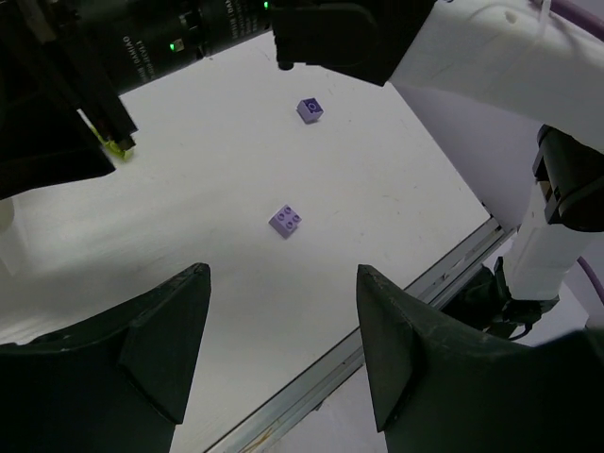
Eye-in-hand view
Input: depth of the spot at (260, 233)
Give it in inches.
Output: 19.9 inches.
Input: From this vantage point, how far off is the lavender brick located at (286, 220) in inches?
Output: 20.1 inches.
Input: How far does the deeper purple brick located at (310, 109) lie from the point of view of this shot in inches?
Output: 24.6 inches.
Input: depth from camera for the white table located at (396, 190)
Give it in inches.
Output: 26.2 inches.
